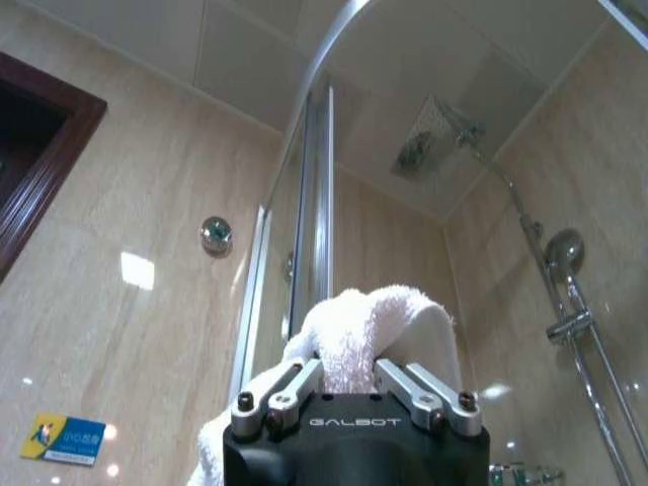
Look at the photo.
How far does the camera sit from the spot at pixel (165,235)? No need to be exact. Answer in a sentence. The distance from the camera to the spot at pixel (165,235) comes out to 1007 mm.
Compared with the spot at pixel (126,410), is the spot at pixel (164,215) closer to the camera? Return a boolean. False
How far is the spot at pixel (165,235) away from the spot at pixel (419,225)? No need to be exact. Reply in plain English. Straight-line distance, the spot at pixel (165,235) to the spot at pixel (419,225): 1158 mm.
what is distance between the spot at pixel (126,410) and the spot at pixel (164,215)
No need to be exact. Answer in a sentence. The distance of the spot at pixel (126,410) from the spot at pixel (164,215) is about 455 mm.
